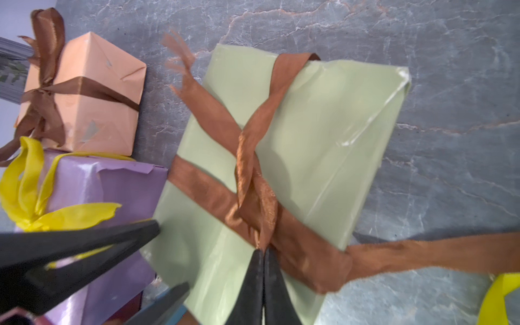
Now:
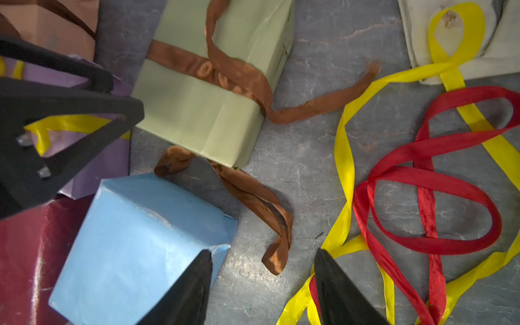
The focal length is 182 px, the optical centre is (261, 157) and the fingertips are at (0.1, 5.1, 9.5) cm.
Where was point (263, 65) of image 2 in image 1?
[335, 232]
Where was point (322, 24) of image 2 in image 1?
[445, 100]
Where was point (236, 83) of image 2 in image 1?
[278, 250]
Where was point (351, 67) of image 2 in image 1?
[515, 184]
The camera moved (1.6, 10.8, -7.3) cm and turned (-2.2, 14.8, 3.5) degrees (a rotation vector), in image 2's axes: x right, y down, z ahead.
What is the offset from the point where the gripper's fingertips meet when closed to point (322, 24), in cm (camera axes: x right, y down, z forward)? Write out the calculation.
Match in image 1: (445, 100)
Lens distortion: small, but non-square pixels can throw off triangulation
Depth: about 23.6 cm
Right of the camera: about 7.9 cm
Down from the camera: about -16.1 cm
From the fingertips = (right, down, depth) - fingertips = (7.9, -16.1, 23.6) - (0.1, 5.1, 9.5) = (7.8, -21.2, 14.1) cm
Is that point where the fingertips would close? no
